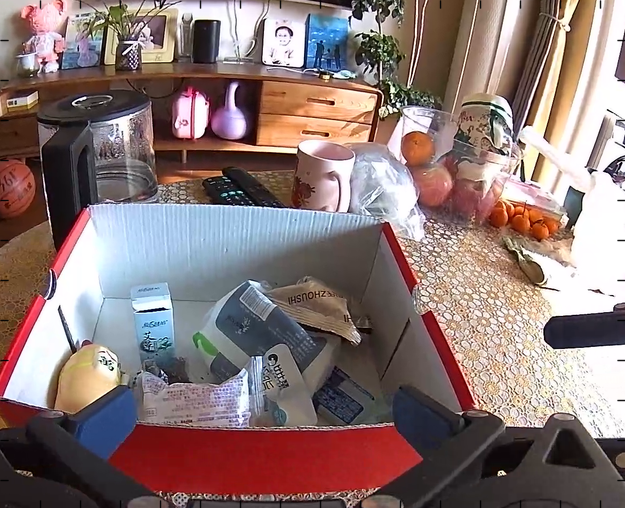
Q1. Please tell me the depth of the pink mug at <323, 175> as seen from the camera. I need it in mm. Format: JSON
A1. {"value_mm": 532}

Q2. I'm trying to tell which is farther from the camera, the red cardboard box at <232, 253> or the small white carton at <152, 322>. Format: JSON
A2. {"value": "red cardboard box"}

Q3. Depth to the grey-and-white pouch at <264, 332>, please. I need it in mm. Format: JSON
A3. {"value_mm": 298}

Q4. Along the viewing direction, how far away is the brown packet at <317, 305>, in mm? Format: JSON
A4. {"value_mm": 304}

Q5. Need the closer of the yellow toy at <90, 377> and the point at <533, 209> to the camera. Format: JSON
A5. {"value": "yellow toy at <90, 377>"}

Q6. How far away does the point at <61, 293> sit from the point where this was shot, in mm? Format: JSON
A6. {"value_mm": 252}

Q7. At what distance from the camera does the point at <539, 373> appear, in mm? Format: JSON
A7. {"value_mm": 394}

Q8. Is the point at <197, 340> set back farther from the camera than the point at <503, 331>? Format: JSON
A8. {"value": false}

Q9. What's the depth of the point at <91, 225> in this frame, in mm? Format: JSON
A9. {"value_mm": 320}

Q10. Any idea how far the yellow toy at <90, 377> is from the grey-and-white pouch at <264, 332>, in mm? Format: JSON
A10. {"value_mm": 133}

